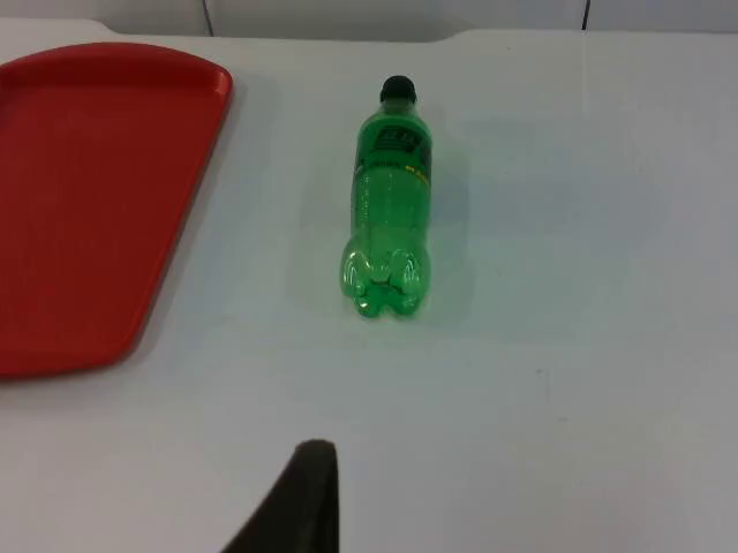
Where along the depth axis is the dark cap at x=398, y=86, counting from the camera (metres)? 0.592 metres
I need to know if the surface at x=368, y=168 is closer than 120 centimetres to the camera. yes
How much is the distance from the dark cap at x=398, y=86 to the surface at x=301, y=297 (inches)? 8.3 inches
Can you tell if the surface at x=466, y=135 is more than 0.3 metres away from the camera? yes
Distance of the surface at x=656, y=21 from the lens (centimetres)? 69.6 centimetres
